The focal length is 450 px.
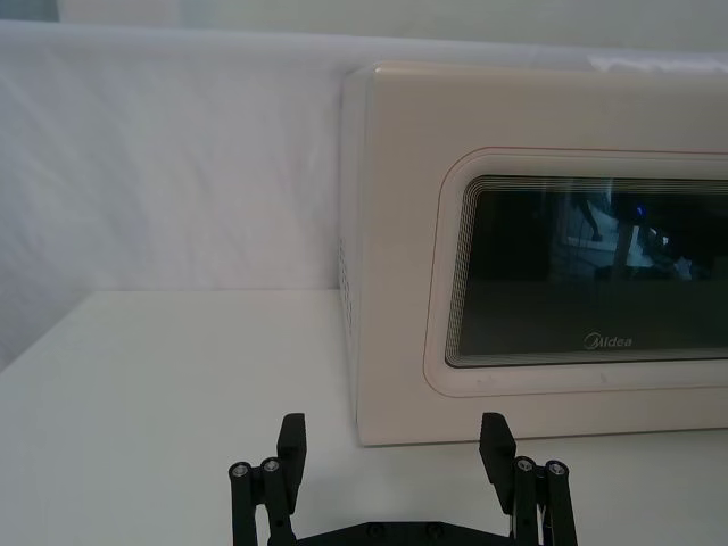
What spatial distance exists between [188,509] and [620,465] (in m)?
0.271

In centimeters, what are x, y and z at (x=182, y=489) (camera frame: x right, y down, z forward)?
(-11.1, 13.0, 26.8)

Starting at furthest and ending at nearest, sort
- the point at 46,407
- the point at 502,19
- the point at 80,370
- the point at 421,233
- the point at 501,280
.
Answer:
the point at 502,19 > the point at 80,370 > the point at 46,407 > the point at 501,280 > the point at 421,233

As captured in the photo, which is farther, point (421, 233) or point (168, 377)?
point (168, 377)

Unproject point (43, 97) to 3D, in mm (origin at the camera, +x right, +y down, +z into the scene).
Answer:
(-330, -179, 455)

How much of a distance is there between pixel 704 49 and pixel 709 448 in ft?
1.962

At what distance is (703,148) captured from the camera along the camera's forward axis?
9.56 inches

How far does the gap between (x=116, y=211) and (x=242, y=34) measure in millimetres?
240

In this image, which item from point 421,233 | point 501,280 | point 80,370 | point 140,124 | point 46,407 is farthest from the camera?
point 140,124

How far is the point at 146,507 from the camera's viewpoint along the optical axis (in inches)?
10.02

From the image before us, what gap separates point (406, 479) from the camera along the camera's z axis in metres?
0.279

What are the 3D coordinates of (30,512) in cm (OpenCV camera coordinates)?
(-18.8, 13.3, 24.9)

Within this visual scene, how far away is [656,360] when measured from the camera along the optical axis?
298 millimetres

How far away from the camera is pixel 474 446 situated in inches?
12.04

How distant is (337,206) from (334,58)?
161 mm

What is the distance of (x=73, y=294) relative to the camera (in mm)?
538

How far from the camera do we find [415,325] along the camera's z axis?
262 mm

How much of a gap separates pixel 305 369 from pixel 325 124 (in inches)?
10.69

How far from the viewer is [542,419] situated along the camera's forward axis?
301mm

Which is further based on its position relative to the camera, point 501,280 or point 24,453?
point 24,453

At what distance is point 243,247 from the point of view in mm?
546

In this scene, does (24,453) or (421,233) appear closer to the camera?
(421,233)

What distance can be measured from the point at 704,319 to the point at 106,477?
0.392 metres
